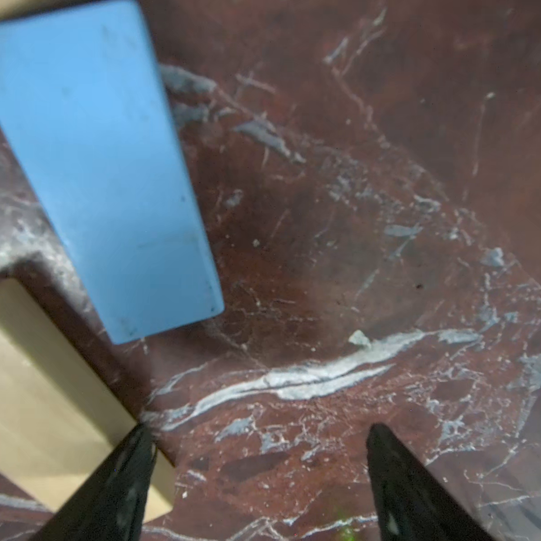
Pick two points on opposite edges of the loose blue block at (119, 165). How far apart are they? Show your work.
True size ≈ 2.8 cm
Opposite edges: (34, 190), (180, 148)
Size in pixels = √((180 - 34)² + (190 - 148)²) = 152 px
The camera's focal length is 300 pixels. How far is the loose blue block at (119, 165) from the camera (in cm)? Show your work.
Distance = focal length × true size / size in pixels = 300 × 2.8 / 152 = 5.5 cm
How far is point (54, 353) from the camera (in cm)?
8.1
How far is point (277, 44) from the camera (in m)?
0.07
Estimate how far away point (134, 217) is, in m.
0.06
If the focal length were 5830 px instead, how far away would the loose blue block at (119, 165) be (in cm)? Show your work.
Distance = focal length × true size / size in pixels = 5830 × 2.8 / 152 = 107.4 cm
